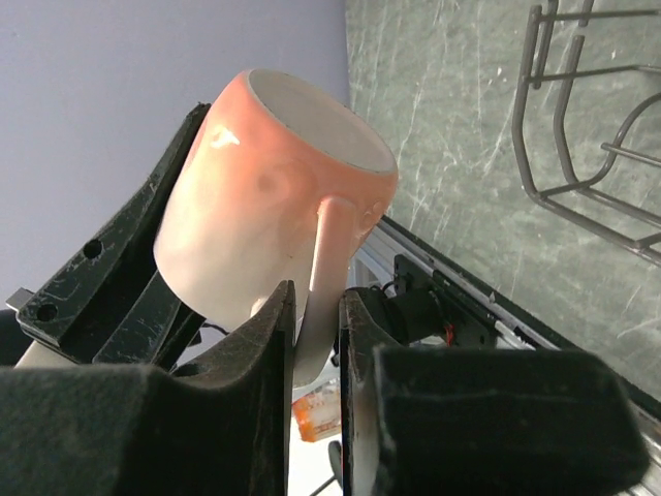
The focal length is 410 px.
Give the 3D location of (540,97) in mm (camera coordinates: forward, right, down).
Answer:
(317, 160, -116)

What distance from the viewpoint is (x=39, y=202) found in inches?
21.75

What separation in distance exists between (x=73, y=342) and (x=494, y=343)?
1.284ft

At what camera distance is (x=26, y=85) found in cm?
49.7

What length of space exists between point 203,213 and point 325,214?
0.048 meters

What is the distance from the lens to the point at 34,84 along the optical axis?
499mm

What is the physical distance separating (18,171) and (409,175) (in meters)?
0.513

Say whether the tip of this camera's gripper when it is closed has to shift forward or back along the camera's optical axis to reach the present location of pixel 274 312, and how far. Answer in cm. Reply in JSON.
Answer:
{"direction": "back", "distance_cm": 3.1}

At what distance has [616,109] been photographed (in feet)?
0.875

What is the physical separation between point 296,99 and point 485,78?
26.3cm

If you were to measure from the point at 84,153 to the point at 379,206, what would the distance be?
0.544 metres

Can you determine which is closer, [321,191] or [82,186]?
[321,191]

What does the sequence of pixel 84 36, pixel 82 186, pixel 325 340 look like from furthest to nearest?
pixel 82 186, pixel 84 36, pixel 325 340

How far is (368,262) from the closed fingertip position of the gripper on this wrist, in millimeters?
556

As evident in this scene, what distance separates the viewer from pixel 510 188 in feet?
1.215

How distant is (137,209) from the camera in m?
0.184

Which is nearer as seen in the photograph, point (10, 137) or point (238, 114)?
point (238, 114)

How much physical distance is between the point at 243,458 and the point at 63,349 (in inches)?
6.39

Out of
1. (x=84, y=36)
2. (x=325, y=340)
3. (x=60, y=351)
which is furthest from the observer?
(x=84, y=36)

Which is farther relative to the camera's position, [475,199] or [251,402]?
[475,199]

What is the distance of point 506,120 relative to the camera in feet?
1.165

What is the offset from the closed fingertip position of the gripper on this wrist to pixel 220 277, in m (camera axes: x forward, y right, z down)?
(0.014, -0.044, -0.004)

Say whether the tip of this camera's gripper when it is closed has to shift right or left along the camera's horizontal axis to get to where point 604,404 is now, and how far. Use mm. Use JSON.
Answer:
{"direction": "right", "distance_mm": 23}

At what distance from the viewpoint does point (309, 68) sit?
62.0 centimetres

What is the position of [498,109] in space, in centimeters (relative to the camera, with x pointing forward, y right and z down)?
(36.1, 14.3, -12.1)

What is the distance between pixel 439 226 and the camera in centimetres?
49.2

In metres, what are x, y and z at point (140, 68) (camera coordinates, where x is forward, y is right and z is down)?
(0.536, -0.263, -0.235)
